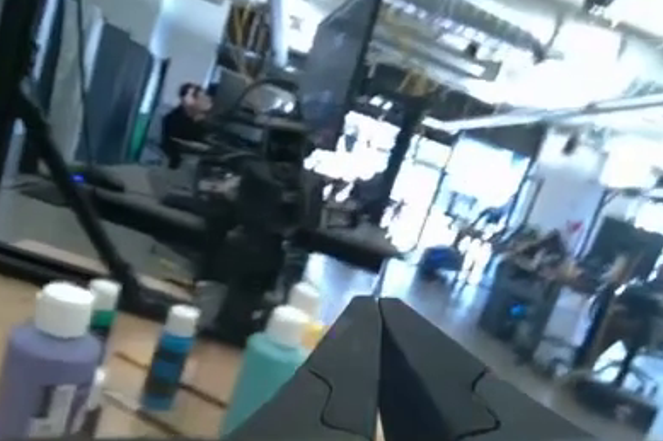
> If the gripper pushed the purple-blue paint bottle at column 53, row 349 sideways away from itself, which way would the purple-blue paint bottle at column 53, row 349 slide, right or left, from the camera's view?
Left
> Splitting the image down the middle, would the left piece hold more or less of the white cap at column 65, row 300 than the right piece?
More
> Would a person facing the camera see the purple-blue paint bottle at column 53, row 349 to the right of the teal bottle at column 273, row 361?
Yes
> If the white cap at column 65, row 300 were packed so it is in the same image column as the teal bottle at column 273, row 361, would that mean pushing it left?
No
